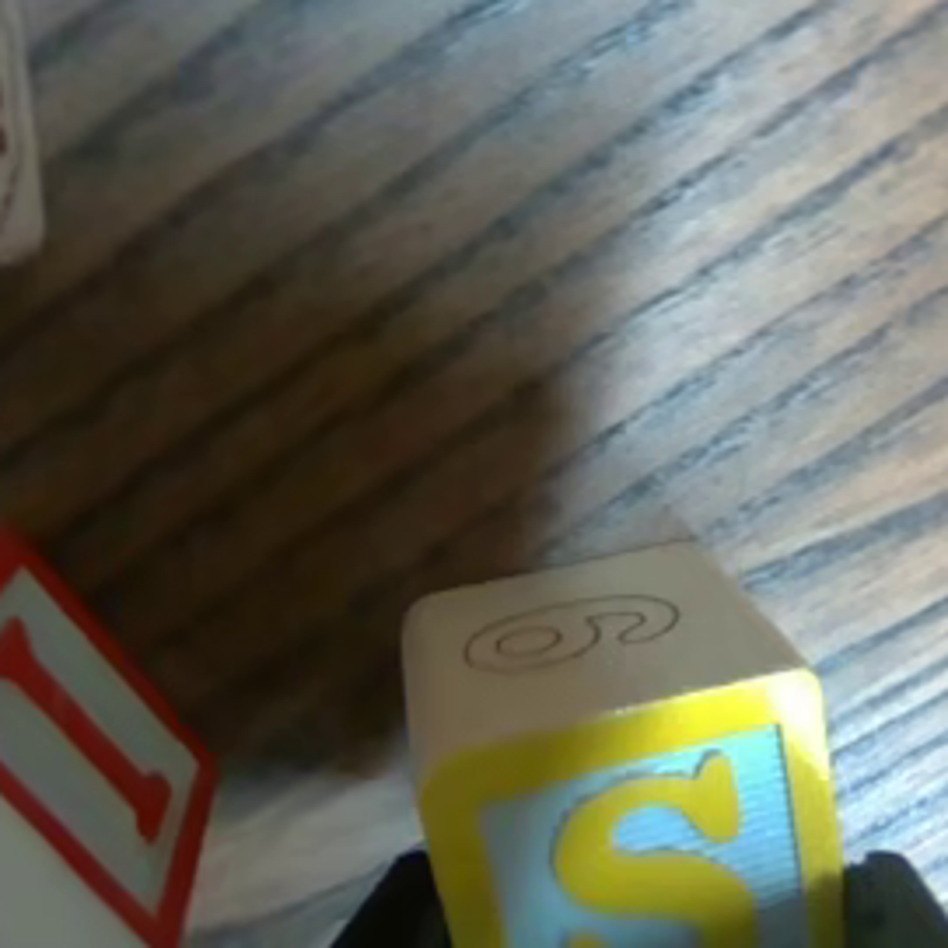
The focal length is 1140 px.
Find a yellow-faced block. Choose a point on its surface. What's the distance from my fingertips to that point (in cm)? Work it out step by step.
Where the fingertips would meet: pixel (618, 919), depth ≈ 9.5 cm
Yellow-faced block: pixel (613, 694), depth ≈ 8.2 cm
Forward = object depth − fingertip depth = 8.2 − 9.5 = -1.3 cm
Right of the fingertips ≈ 0.0 cm
Down from the fingertips ≈ -2.1 cm
Total distance = √(forward² + right² + down²) = √((-1.3)² + 0.0² + (-2.1)²) = 2.5 cm
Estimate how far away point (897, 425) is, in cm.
11.1
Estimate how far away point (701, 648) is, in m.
0.086
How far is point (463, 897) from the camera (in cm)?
8.0
